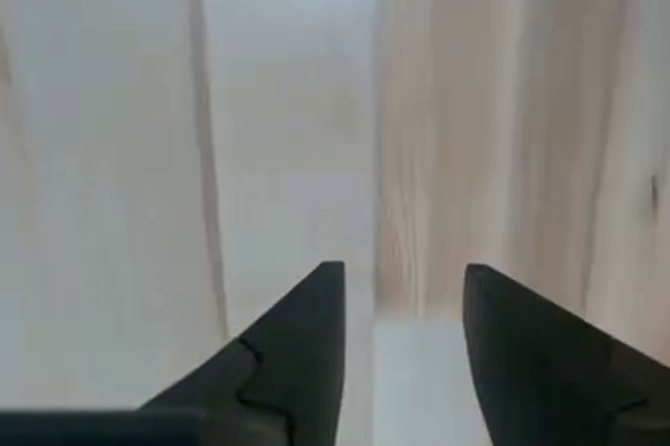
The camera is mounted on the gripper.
Which way is the pale white packet near (417, 402), left or right of the gripper jaws? -> right
Would the jaws have to travel up or down in the wrist-cam image to be aimed directly at the pale white packet near (417, 402)? -> down
Robot self-check: advance 3.9cm in gripper direction; still short of the pale white packet near (417, 402)? Answer yes or no. -> yes
